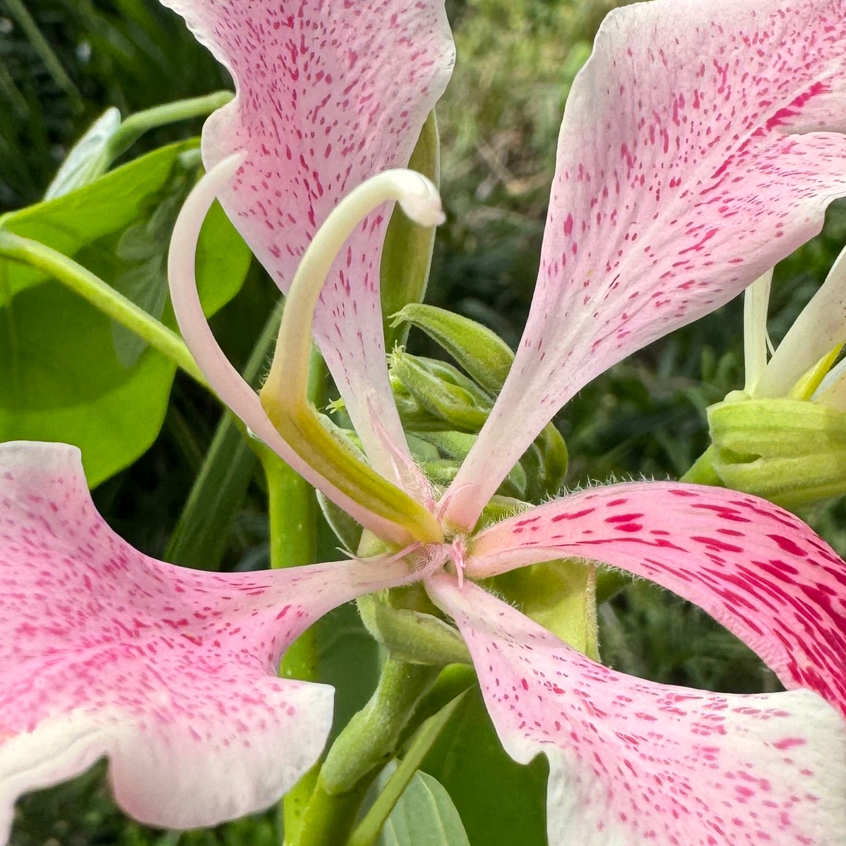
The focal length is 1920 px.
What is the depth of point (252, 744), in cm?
11.8
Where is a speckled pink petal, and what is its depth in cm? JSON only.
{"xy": [309, 28], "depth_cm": 14.0}
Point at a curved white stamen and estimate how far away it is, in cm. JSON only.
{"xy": [217, 358], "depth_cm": 13.5}
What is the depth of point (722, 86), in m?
0.138
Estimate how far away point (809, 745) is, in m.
0.119
